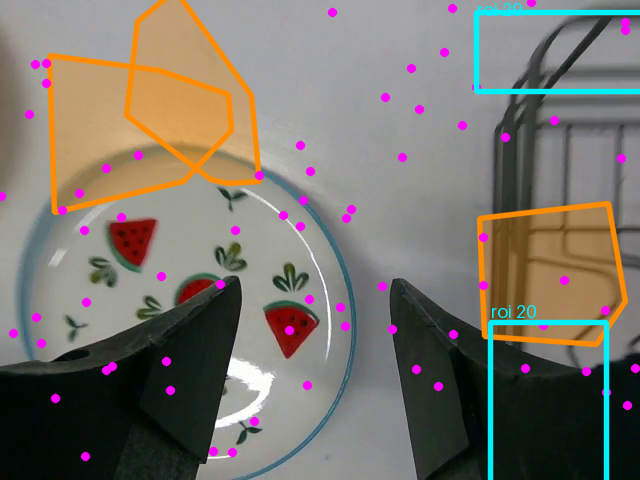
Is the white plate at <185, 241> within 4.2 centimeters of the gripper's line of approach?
no

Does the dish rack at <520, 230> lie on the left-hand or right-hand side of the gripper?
right

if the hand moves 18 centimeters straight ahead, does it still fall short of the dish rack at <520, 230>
no

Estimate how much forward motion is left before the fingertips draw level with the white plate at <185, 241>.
7 centimeters

